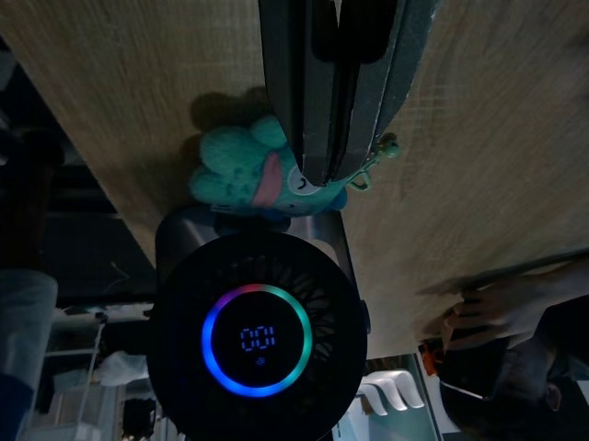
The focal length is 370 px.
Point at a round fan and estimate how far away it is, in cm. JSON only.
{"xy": [256, 357], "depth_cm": 24.4}
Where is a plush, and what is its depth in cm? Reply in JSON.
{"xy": [248, 175], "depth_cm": 22.3}
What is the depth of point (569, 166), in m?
0.328
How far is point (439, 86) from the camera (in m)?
0.226
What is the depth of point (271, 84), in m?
0.075
